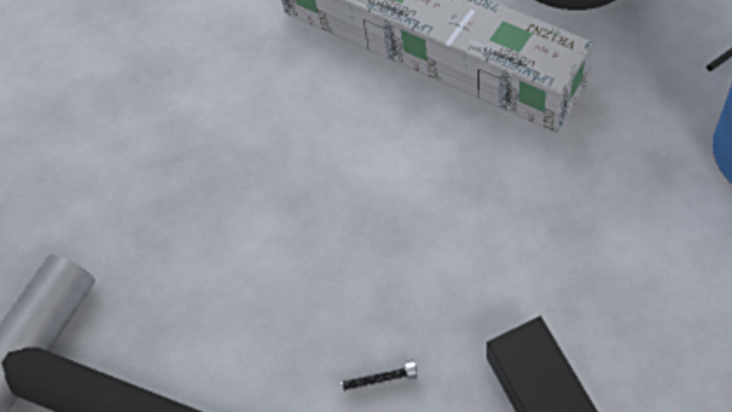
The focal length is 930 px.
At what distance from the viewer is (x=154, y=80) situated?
1.921 ft

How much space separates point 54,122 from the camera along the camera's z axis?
57.7 cm

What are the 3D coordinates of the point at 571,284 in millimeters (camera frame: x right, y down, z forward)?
(109, 42, 483)

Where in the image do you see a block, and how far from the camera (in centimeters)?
(549, 399), 42.9 centimeters

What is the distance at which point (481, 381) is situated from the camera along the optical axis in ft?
1.516

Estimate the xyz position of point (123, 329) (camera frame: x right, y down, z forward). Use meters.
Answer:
(-0.123, 0.063, 0.500)

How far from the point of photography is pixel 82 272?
49.7cm

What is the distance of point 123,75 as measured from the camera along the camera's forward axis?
1.936ft

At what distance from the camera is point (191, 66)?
0.588 meters

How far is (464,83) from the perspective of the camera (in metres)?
0.548

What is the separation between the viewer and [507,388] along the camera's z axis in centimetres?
44.5
